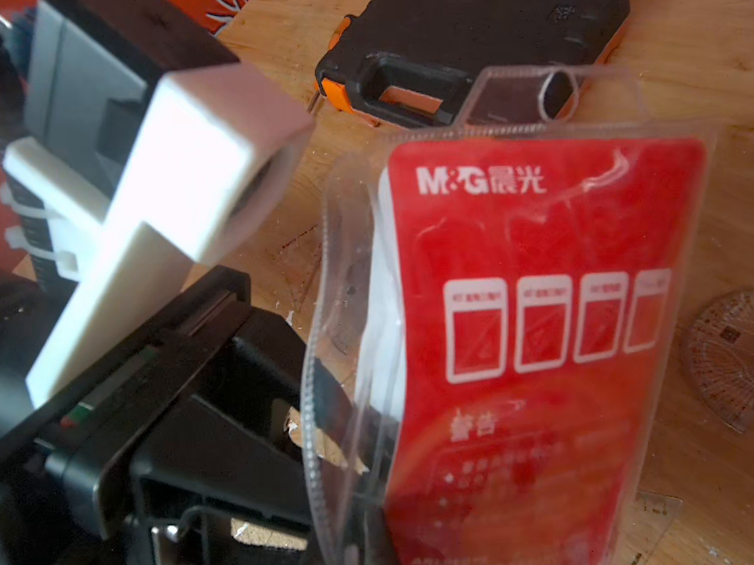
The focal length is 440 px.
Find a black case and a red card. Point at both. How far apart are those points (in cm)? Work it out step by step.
Black case: pixel (453, 18), depth ≈ 45.0 cm
Red card: pixel (545, 232), depth ≈ 8.6 cm
Difference in the image plane ≈ 24.7 cm
Depth difference = 45.0 − 8.6 = 36.4 cm
Straight-line distance = √(difference in the image plane² + depth difference²) = √(24.7² + 36.4²) = 44.0 cm
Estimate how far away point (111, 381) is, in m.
0.123
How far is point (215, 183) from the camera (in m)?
0.092
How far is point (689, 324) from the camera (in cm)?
30.3
